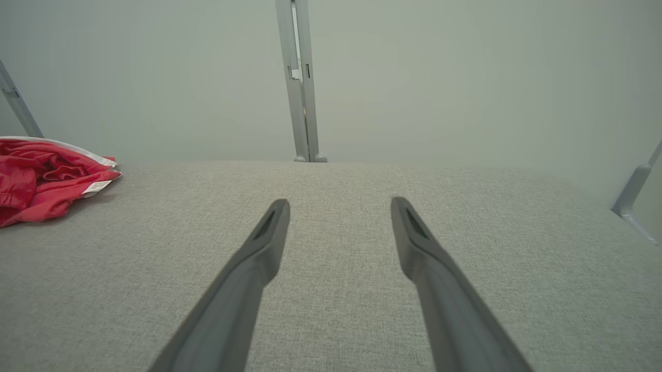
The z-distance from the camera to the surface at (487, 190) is 35.5 centimeters.
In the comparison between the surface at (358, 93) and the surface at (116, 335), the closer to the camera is the surface at (116, 335).
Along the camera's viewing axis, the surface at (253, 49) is 66.5 centimeters out.
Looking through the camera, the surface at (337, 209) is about 32.4 centimeters away.
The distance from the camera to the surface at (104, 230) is 30.9 centimeters.
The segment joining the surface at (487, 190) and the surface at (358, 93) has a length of 44.9 centimeters.
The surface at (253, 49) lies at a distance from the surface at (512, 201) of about 67.1 centimeters.
